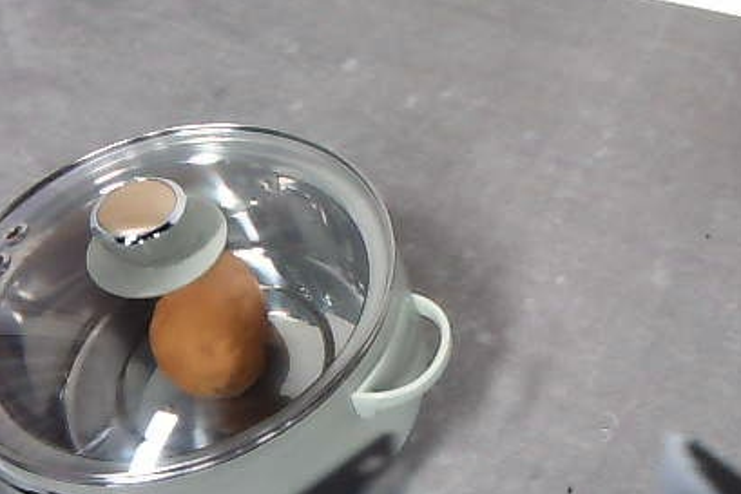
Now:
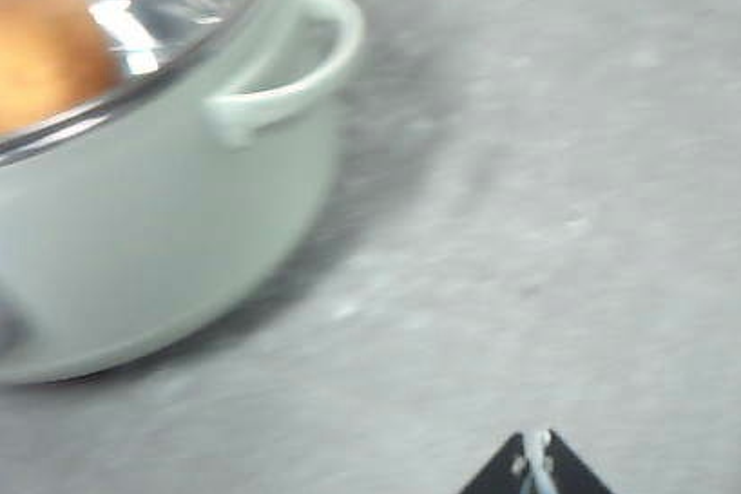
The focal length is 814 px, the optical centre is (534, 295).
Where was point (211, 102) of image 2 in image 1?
[355, 396]
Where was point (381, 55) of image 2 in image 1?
[452, 271]
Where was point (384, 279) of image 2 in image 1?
[459, 477]
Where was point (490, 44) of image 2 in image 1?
[537, 263]
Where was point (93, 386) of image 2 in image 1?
out of view
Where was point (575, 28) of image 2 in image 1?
[605, 248]
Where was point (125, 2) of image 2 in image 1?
[267, 258]
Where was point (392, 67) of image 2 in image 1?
[460, 284]
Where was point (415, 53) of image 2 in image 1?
[479, 271]
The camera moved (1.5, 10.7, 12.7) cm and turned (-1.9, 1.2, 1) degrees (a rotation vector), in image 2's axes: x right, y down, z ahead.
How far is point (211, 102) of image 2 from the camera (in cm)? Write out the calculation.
In image 1: (355, 396)
Lens distortion: small
With the camera's turn undone = (355, 396) rotated by (1.9, -1.2, -1) degrees = (339, 372)
Shift in y = 372 − 102 = 270 px
Pixels from centre = 372 − 295 = 77 px
Depth = (focal length × move down − pixels from centre × move ahead) / shift = (814 × 10.7 − 77 × 12.7) / 270 = (8709.8 − 977.9) / 270 = 7731.9 / 270 = 28.6 cm
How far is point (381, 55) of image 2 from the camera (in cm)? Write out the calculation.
In image 1: (452, 271)
Lens distortion: small
With the camera's turn undone = (452, 271) rotated by (1.9, -1.2, -1) degrees = (434, 245)
Shift in y = 245 − 55 = 190 px
Pixels from centre = 245 − 295 = -50 px
Depth = (focal length × move down − pixels from centre × move ahead) / shift = (814 × 10.7 − (-50) × 12.7) / 190 = (8709.8 − (-635)) / 190 = 9344.8 / 190 = 49.2 cm
